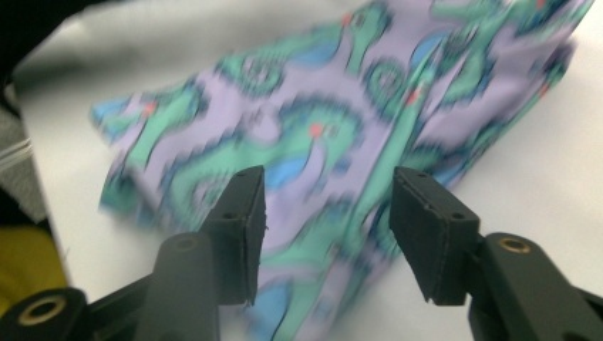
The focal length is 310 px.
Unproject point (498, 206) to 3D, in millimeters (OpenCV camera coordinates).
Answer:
(105, 20, 162)

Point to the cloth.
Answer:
[320, 142]

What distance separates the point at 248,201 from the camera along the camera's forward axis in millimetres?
80

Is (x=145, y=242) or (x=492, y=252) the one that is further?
(x=145, y=242)

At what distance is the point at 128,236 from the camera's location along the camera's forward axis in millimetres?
168

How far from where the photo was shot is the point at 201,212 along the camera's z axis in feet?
0.529

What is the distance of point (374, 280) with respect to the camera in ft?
0.473

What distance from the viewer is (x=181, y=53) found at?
0.260 meters

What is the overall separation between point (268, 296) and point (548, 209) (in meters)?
0.150

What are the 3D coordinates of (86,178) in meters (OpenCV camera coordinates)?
(-0.136, 0.005, 0.194)

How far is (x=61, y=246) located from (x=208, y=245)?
155 mm

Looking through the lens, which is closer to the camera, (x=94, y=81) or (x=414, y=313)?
(x=414, y=313)

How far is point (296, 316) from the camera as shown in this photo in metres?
0.115

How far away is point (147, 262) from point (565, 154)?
0.239 m

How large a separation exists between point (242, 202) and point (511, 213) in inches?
5.87

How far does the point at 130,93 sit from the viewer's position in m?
0.236

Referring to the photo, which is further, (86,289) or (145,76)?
(145,76)

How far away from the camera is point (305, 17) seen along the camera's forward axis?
277 mm
